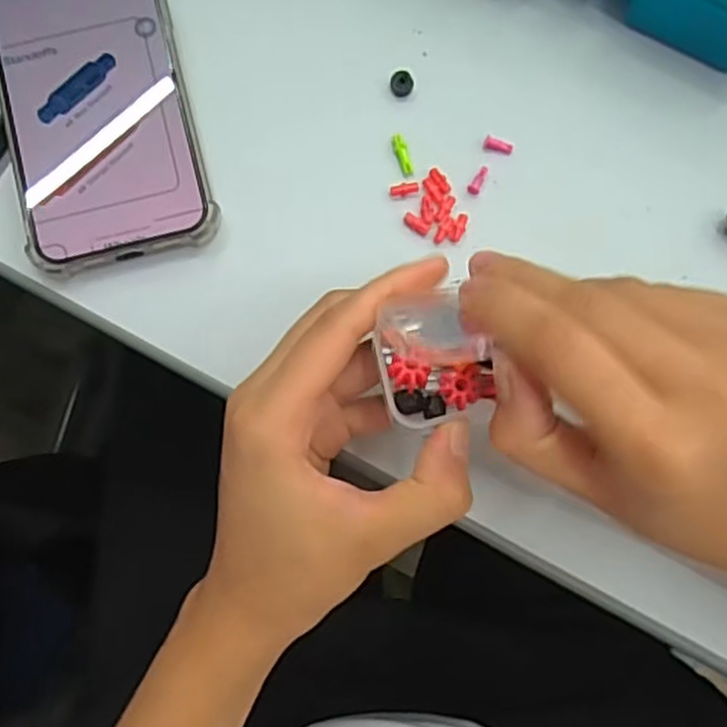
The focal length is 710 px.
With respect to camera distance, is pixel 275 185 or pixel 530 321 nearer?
pixel 530 321

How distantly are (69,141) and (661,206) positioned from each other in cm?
26.4

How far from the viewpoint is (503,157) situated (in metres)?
0.322

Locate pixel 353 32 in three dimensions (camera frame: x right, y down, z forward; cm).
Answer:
(-0.5, -15.4, 33.1)

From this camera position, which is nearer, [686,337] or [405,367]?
[686,337]

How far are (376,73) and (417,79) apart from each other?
1.9 cm

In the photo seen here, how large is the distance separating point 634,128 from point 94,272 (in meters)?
0.251

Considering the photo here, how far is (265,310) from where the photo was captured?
31.4 cm

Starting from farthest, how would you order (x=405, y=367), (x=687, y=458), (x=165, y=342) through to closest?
(x=165, y=342) → (x=405, y=367) → (x=687, y=458)

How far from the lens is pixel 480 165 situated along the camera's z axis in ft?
1.052

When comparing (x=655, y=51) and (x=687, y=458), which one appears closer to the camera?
(x=687, y=458)

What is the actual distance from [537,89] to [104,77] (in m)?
0.196

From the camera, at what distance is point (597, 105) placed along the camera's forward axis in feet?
1.073

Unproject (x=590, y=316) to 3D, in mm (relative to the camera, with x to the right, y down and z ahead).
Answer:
(65, -13, 204)

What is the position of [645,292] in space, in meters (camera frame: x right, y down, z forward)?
(0.085, -0.022, 0.216)

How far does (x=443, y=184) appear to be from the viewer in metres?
0.318

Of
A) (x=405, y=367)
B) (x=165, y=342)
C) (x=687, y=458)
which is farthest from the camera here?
(x=165, y=342)

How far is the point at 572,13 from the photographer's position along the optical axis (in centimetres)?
33.3

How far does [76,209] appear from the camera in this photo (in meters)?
0.309

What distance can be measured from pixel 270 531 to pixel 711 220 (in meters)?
0.235

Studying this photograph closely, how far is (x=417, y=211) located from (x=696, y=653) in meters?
0.218

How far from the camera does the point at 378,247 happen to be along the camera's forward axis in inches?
12.48

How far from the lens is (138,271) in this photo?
31.1cm
